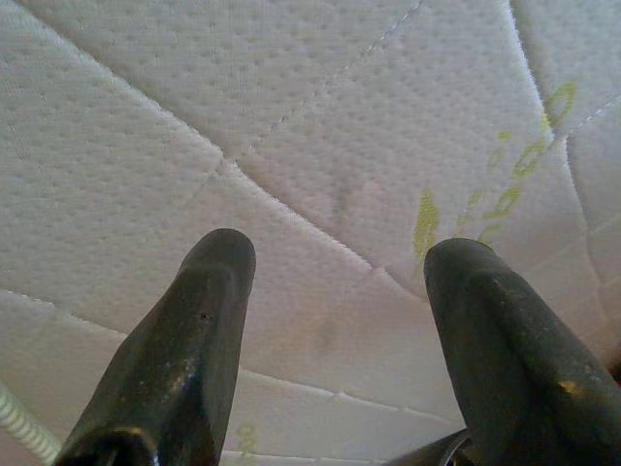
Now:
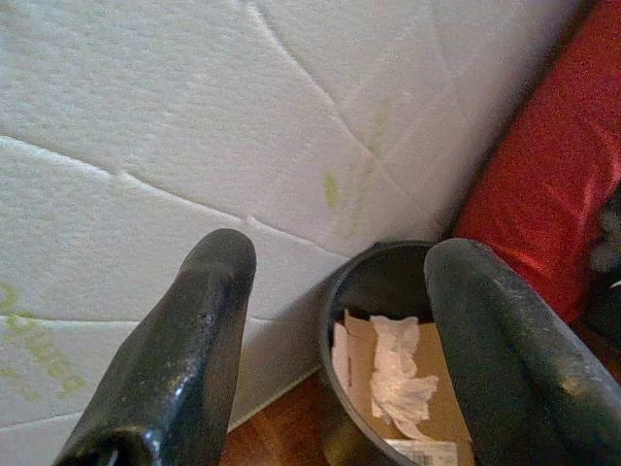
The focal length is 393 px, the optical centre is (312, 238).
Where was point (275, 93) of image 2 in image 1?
hidden
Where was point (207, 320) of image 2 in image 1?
on the gripper
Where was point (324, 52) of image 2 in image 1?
hidden
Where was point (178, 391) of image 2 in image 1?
on the gripper
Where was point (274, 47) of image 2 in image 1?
hidden
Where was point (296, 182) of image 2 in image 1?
hidden
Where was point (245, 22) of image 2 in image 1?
hidden
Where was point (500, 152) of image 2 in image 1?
out of view
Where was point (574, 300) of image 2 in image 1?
out of view
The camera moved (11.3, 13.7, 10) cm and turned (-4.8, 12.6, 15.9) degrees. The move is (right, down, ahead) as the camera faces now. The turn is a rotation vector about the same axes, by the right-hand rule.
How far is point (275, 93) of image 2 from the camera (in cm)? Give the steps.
Match in image 1: hidden, so can't triangulate
Estimated depth: about 26.3 cm
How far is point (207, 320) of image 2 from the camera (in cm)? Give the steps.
Match in image 1: it moves with the camera, so can't triangulate
Estimated depth: about 6.5 cm
